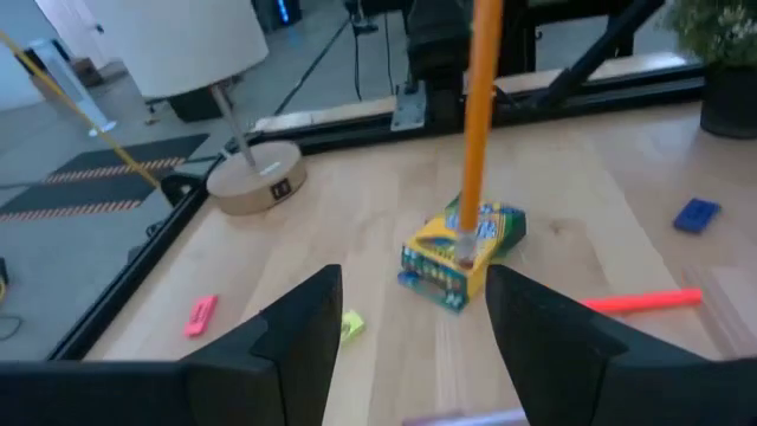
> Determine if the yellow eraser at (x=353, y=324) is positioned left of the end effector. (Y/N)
Y.
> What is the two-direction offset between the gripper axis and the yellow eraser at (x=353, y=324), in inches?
1.4 in left, then 5.6 in down.
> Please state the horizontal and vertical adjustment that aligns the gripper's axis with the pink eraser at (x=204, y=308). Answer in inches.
7.4 in left, then 6.3 in down.
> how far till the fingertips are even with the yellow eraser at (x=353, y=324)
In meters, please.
0.179 m.
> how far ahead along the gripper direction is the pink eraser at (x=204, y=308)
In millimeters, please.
230 mm.
